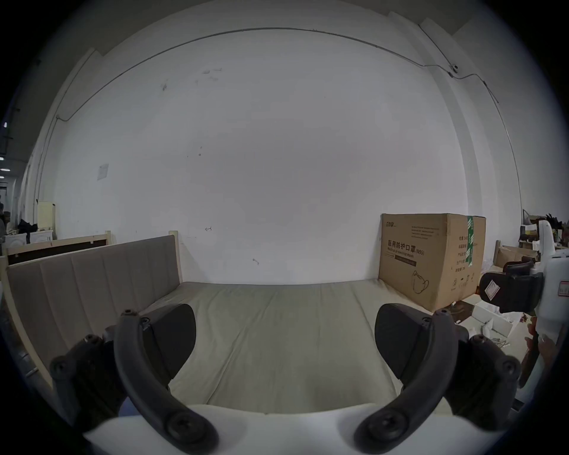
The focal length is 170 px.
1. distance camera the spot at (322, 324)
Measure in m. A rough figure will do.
0.68 m.
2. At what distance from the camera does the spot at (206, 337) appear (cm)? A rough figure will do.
57 cm.
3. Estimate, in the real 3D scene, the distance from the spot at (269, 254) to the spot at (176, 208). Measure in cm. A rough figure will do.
78 cm.
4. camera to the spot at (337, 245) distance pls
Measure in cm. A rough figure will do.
117 cm.
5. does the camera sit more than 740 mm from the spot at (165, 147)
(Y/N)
Y.
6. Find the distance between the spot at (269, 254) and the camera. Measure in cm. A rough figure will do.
115 cm.
